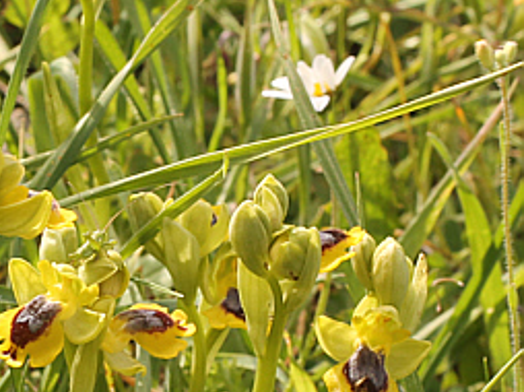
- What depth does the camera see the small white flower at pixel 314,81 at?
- approximately 35.6 centimeters
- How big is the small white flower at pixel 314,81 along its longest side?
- approximately 1.8 centimeters
